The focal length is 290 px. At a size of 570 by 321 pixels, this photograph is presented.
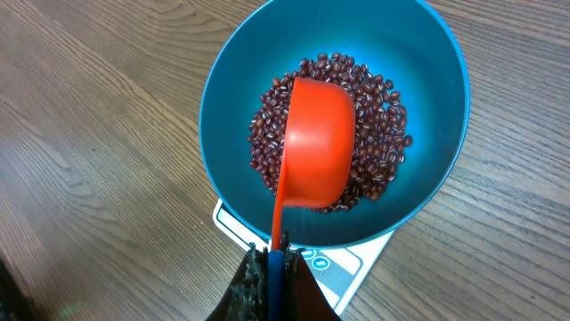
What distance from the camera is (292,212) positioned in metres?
0.22

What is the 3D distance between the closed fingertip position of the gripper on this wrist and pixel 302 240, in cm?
8.1

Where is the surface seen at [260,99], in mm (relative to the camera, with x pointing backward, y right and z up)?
(-249, -19, 51)

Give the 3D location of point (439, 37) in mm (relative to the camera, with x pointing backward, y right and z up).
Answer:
(-155, 85, 65)

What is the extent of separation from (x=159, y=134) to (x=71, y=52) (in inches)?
9.95

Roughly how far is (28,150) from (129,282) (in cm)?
30.9

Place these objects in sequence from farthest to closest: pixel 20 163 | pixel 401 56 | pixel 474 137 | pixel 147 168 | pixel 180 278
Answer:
pixel 20 163 > pixel 147 168 > pixel 180 278 > pixel 474 137 > pixel 401 56

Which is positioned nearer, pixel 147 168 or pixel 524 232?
pixel 524 232

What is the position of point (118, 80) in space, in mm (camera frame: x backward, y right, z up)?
(-405, -231, 111)

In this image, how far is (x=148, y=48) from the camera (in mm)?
389

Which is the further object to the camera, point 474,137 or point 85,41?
point 85,41

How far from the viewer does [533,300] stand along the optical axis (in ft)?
0.66

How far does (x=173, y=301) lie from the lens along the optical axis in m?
0.32

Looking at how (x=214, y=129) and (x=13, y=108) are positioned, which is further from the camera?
(x=13, y=108)

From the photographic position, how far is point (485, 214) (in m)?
0.22

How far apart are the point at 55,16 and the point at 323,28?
0.52 metres

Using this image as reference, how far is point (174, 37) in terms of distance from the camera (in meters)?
0.37

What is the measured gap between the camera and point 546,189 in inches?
8.12

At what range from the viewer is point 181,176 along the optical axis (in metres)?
0.34

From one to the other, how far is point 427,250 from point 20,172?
1.991ft

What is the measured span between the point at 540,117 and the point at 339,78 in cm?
15.1

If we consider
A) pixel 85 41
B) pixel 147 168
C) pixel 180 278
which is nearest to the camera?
pixel 180 278

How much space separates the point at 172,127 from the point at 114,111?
0.11 m

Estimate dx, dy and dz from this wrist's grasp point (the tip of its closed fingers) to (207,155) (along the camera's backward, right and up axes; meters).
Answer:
(-0.110, -0.053, 0.037)

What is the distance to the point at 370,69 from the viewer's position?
22.6 cm

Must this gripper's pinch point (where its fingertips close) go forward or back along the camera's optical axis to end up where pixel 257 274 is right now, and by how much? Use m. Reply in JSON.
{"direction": "back", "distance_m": 0.022}

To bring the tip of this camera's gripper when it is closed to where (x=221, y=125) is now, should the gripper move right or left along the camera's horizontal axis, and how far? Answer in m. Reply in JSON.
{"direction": "left", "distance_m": 0.047}
